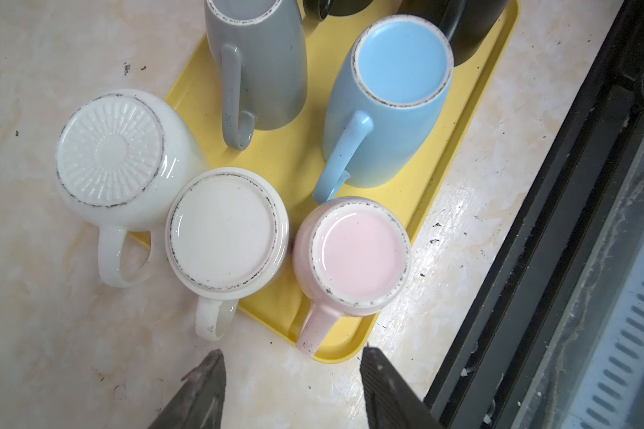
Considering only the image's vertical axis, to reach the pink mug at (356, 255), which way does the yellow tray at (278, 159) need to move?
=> down
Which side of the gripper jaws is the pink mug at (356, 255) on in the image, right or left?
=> right
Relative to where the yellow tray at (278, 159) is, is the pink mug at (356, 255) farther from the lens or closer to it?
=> closer
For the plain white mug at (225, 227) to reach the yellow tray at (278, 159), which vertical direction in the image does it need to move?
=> up
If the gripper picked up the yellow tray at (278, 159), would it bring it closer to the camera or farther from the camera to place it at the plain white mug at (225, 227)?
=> closer
